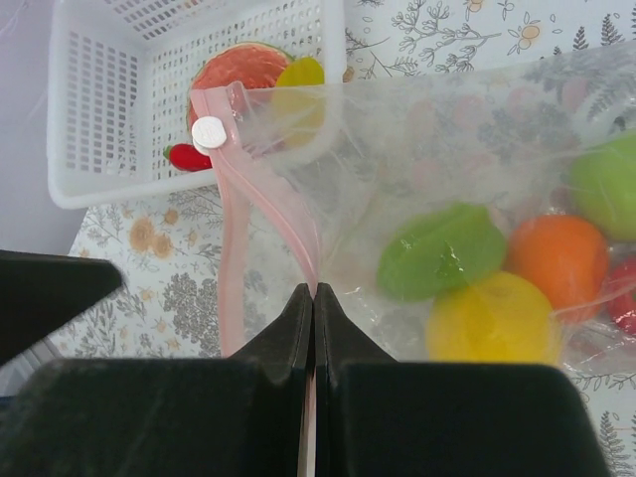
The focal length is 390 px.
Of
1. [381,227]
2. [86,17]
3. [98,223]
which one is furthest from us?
[98,223]

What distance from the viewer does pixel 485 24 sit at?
33.6cm

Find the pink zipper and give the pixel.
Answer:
(288, 232)

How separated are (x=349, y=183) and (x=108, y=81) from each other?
0.330 m

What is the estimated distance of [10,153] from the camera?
0.483m

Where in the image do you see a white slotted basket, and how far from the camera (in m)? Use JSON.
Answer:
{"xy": [99, 149], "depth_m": 0.458}

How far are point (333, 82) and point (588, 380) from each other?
0.289 metres

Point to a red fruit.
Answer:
[625,298]

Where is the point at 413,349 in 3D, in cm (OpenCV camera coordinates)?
(8.4, 9.4, 34.4)

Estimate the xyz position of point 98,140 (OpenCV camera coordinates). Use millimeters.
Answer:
(-260, -121, 458)

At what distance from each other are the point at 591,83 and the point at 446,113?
0.357 feet

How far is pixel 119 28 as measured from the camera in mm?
470

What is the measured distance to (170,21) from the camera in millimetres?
468

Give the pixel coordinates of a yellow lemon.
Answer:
(494,320)

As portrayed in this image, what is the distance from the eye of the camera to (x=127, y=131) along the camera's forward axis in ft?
1.592

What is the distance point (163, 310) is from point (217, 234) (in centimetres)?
12.3

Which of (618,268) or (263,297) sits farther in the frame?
(263,297)

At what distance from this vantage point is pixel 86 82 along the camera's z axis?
0.450 meters

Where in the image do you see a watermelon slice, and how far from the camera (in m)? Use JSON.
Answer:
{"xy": [238, 68], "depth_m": 0.393}

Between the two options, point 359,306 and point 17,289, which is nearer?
point 17,289

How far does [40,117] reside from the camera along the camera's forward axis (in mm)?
487

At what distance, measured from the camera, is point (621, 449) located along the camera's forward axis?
0.910 feet
